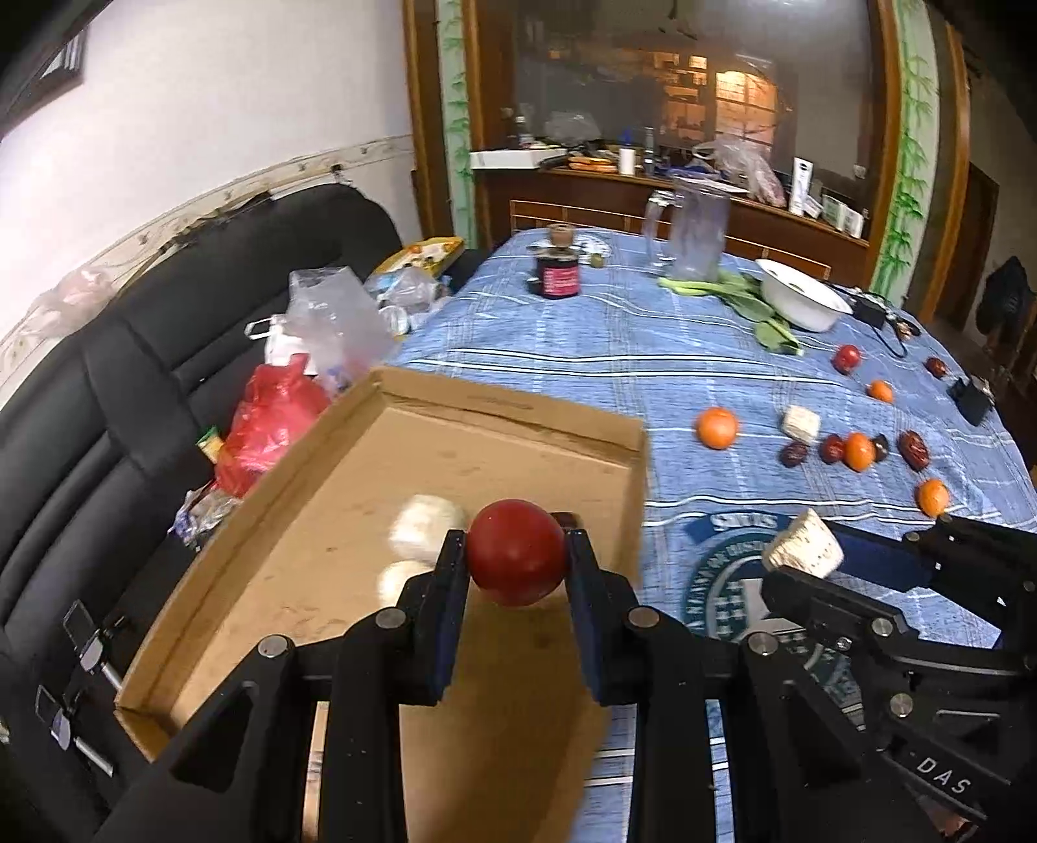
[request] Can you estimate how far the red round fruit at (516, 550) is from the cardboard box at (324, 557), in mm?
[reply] Just about 155mm.
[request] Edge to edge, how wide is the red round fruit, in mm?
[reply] My estimate is 28mm.
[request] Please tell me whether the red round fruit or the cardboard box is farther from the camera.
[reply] The farther one is the cardboard box.
